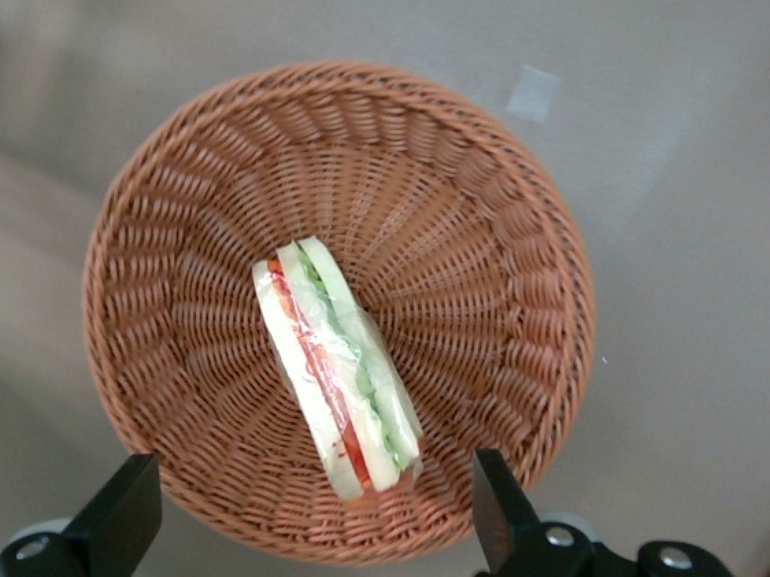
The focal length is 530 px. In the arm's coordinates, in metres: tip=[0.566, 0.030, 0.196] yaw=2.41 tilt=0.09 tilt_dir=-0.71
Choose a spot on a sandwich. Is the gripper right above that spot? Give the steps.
Sandwich: pixel (337, 369)
Spot straight below the gripper: (348, 324)
Error right in the image ≈ -0.004 m
Error up in the image ≈ -0.018 m
Image right, in the arm's axes = (cos(yaw), sin(yaw)) = (cos(2.41), sin(2.41)) = (-0.744, 0.668)
Image up, in the arm's axes = (-sin(yaw), cos(yaw)) = (-0.668, -0.744)
Move = error right · image right + error up · image up = -0.004 · (-0.744, 0.668) + (-0.018) · (-0.668, -0.744) = (0.015, 0.011) m
New position = tip + move = (0.566, 0.030) + (0.015, 0.011) = (0.581, 0.041) m
Distance to move = √(0.015² + 0.011²) = 0.019 m
Lined up (within 0.02 m)? 0.019 < 0.02, so yes
